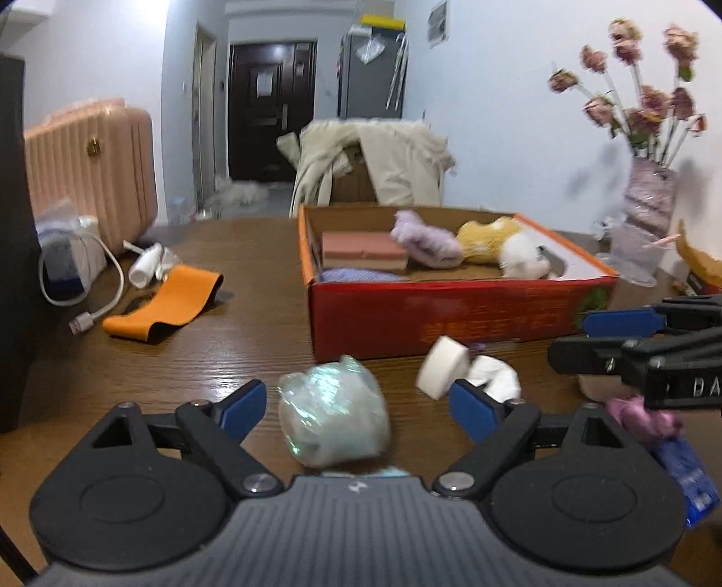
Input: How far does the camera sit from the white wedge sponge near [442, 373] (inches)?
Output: 9.0 in.
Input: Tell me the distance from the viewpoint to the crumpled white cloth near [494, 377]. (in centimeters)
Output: 23.4 cm.
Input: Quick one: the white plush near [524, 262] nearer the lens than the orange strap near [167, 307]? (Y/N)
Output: N.
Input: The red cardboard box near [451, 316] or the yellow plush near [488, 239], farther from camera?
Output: The yellow plush.
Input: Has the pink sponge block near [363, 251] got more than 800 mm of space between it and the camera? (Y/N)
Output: N.
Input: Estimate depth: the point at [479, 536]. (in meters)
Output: 0.043 m.
